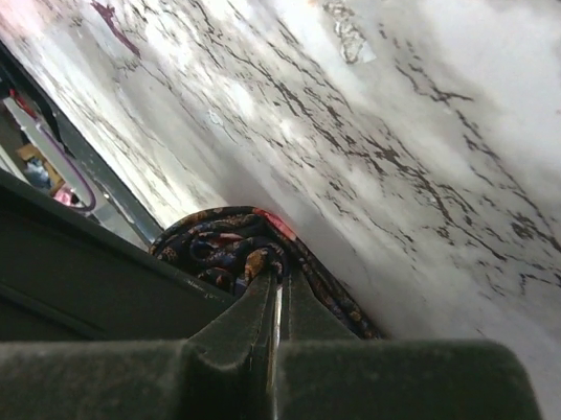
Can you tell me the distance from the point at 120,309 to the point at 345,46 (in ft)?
0.29

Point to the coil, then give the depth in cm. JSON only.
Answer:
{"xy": [216, 247], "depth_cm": 13.7}

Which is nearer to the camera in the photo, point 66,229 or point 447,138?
point 447,138

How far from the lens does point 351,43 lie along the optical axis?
69 mm

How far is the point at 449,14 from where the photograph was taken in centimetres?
5.3

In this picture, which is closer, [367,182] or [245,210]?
[367,182]

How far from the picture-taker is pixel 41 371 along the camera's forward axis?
34 millimetres

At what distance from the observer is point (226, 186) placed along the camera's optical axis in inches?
6.26

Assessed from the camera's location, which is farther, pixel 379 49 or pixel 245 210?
pixel 245 210

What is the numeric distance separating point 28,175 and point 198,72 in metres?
2.49

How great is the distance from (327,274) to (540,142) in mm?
89

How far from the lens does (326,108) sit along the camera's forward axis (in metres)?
0.08

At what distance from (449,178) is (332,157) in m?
0.03

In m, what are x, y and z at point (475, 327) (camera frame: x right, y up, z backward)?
(0.044, -0.027, -0.090)

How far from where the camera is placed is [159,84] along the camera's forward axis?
14.8 cm

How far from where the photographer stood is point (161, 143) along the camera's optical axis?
0.19m

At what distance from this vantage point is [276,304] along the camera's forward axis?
0.11 metres

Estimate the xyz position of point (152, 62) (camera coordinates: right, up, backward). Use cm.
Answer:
(-4.3, 5.0, -14.1)
